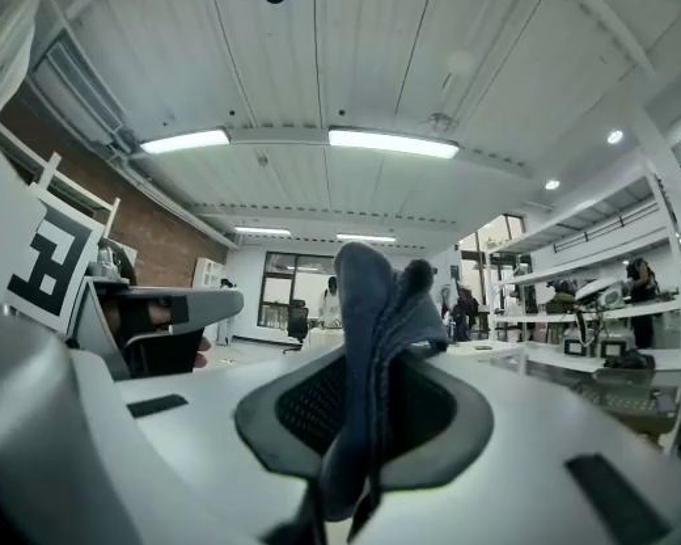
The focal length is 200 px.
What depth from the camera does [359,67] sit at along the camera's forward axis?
106.5 centimetres

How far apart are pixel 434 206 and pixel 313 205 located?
2191 mm

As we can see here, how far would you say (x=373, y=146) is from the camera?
4.952 ft

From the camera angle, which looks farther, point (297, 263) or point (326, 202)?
point (297, 263)

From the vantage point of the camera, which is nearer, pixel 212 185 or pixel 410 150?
pixel 410 150

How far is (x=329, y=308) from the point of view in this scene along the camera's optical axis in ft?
10.566

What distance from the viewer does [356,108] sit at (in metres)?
1.466

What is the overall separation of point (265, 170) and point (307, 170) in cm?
63.1

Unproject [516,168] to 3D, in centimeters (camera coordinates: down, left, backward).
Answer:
(-125.7, -216.8, -165.9)

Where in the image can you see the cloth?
[381, 312]

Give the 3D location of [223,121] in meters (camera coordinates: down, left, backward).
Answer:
(-1.596, 1.355, -1.676)

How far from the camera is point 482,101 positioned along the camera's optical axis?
108.1 centimetres

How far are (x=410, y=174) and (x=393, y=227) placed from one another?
1.479 m

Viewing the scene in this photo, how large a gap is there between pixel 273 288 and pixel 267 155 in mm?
3653

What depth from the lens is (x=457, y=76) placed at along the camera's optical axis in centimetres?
93.9

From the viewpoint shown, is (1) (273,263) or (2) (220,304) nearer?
(2) (220,304)

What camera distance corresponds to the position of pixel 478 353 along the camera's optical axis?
1.423m

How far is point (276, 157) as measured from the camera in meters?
2.290
